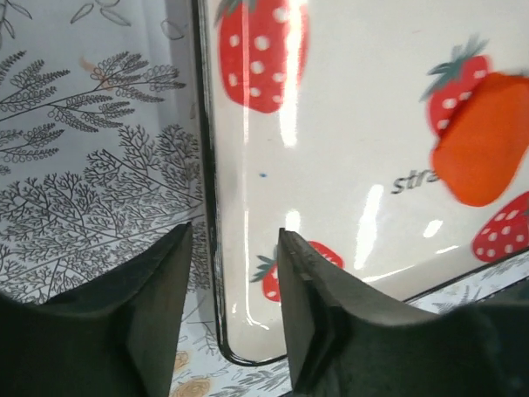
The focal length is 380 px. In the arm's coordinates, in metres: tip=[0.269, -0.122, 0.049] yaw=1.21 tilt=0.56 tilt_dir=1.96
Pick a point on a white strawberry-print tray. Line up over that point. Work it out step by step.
White strawberry-print tray: pixel (372, 74)
Going straight down, the gripper lands at: (206, 201)
Error right in the image ≈ 0.085 m
Error up in the image ≈ 0.051 m
Image right, in the arm's axes = (cos(yaw), sin(yaw)) = (cos(1.21), sin(1.21)) = (0.353, 0.936)
Image up, in the arm's axes = (-sin(yaw), cos(yaw)) = (-0.936, 0.353)
Move = error right × image right + error up × image up = 0.085 × (0.353, 0.936) + 0.051 × (-0.936, 0.353) = (-0.018, 0.098) m
New position = tip + move = (0.269, -0.122) + (-0.018, 0.098) = (0.251, -0.024) m
Length of the move = √((-0.018)² + 0.098²) = 0.100 m
Lined up to begin with (within 0.02 m)? 0.100 ≥ 0.02, so no
